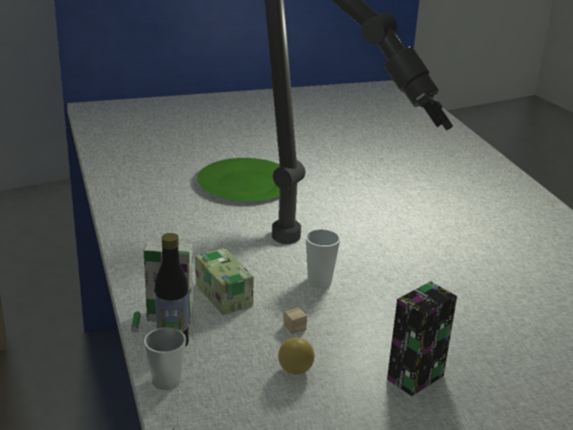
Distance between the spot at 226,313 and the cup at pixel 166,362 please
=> 0.27 m
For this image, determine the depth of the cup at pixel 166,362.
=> 1.44 m
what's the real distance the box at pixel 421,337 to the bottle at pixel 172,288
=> 0.45 m
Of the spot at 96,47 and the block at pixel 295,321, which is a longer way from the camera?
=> The spot at 96,47
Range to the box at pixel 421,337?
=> 1.43 m
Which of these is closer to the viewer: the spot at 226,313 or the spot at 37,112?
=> The spot at 226,313
